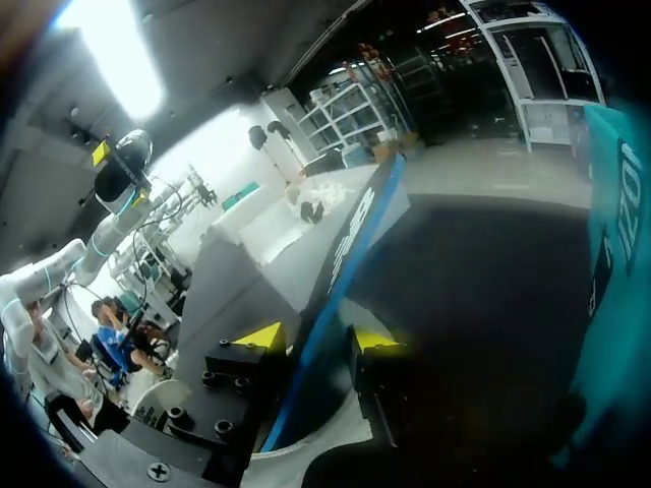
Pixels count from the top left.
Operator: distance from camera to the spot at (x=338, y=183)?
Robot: approx. 43 centimetres
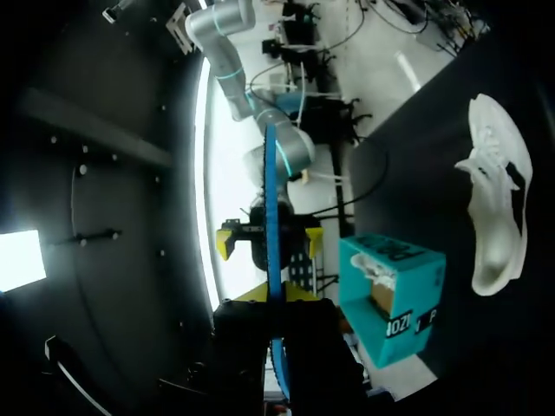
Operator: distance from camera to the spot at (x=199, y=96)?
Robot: approx. 270 centimetres
